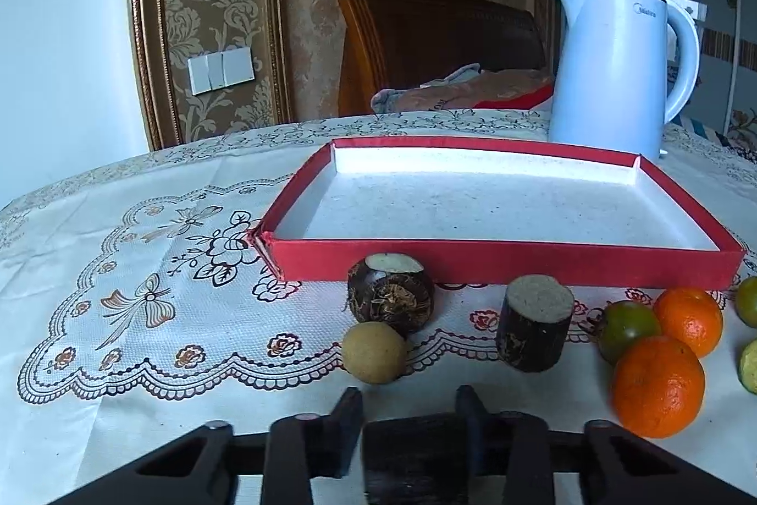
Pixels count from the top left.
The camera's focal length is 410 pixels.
Is the width of the small tan round fruit near (374,349) over 2.6 inches? Answer yes or no.
Answer:
no
When the red-rimmed shallow cardboard tray near (481,209) is moved to the small tan round fruit near (374,349), is the motion up or down in the image?
Answer:
down
Benchmarked against the red-rimmed shallow cardboard tray near (481,209), is the small tan round fruit near (374,349) farther or closer from the viewer's standpoint?
Answer:
closer
